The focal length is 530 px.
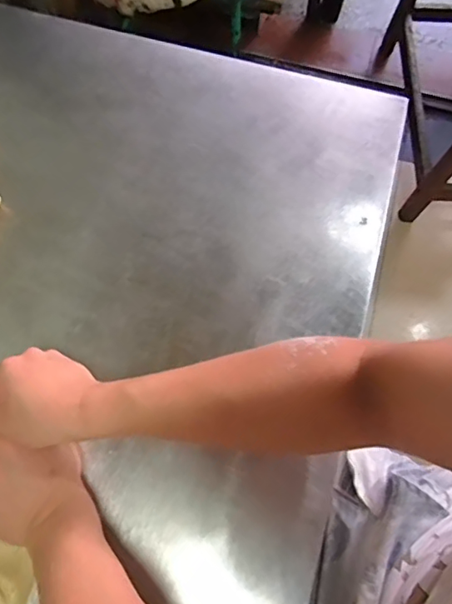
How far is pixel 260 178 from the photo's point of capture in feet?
2.232

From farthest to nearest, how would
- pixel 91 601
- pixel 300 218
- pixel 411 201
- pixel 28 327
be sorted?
pixel 411 201
pixel 300 218
pixel 28 327
pixel 91 601

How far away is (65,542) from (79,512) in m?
0.030

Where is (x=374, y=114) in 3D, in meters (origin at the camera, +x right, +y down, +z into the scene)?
(0.200, -0.255, 0.717)

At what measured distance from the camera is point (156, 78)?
0.720 meters

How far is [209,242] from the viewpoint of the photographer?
64.8 cm

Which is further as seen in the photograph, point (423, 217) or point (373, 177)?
point (423, 217)

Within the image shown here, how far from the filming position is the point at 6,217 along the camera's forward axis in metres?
0.657

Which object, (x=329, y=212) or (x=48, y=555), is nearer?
(x=48, y=555)

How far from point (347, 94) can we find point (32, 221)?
45.7cm

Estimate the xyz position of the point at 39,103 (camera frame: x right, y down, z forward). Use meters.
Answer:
(-0.262, -0.279, 0.708)

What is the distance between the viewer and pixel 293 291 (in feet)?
2.065

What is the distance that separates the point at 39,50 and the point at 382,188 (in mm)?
521

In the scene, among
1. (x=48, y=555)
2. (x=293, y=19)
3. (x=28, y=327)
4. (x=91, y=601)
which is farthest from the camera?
(x=293, y=19)

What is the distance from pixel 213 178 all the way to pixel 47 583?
1.539 ft

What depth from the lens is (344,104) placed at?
0.718 metres

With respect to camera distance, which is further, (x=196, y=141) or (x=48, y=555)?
(x=196, y=141)

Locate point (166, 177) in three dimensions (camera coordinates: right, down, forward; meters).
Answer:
(-0.077, -0.162, 0.674)

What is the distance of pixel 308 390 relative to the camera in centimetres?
43.7

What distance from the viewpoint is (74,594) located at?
1.312 feet

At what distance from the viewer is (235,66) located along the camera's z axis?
2.381 ft

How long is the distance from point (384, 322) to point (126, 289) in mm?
940

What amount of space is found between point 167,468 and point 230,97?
1.577 feet
